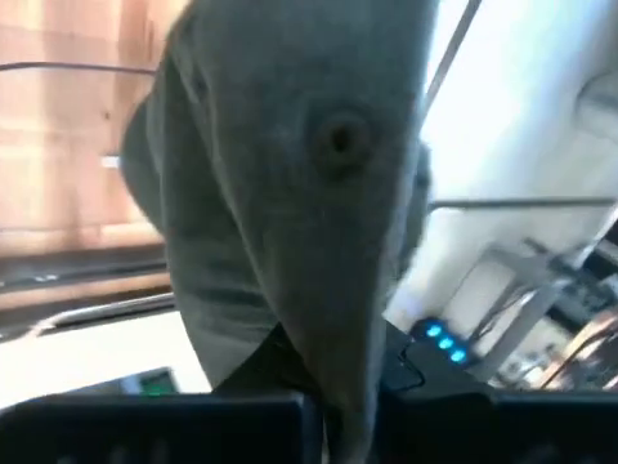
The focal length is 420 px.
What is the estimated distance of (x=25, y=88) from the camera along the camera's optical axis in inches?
9.92

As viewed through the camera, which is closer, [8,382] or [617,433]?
[617,433]

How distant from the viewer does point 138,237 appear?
1.193 feet

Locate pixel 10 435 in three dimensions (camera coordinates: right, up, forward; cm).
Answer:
(-2.5, -1.7, 3.4)

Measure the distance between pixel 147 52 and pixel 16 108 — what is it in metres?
0.091

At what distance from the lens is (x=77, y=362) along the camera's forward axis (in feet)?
1.352

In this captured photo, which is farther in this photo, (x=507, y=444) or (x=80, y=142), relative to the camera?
(x=80, y=142)

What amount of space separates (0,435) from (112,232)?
1.121ft

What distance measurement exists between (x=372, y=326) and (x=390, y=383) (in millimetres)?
20

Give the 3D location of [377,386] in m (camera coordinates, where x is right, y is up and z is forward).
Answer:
(0.011, -0.024, 0.064)

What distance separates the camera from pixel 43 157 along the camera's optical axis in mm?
280

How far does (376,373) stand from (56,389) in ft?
1.547

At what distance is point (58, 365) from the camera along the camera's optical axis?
40.1 centimetres

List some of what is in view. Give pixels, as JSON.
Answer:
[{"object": "crown button", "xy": [341, 133]}]

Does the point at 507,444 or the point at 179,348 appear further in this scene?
the point at 179,348

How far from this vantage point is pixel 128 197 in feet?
1.095

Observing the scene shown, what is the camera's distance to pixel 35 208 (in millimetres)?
296

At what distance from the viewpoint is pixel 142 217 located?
352 millimetres
